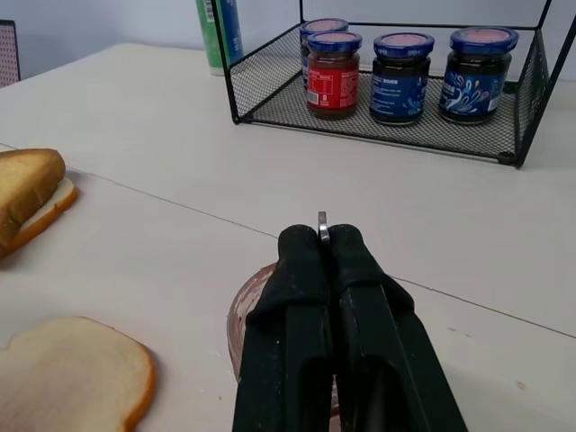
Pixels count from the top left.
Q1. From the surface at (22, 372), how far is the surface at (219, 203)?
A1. 0.171 meters.

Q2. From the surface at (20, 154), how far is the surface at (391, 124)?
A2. 0.374 meters.

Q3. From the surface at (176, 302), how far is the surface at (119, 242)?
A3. 0.085 meters.

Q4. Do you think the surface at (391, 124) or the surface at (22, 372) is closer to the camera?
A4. The surface at (22, 372).

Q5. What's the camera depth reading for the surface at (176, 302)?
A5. 0.224 meters.

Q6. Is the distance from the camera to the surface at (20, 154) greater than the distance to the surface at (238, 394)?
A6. Yes.

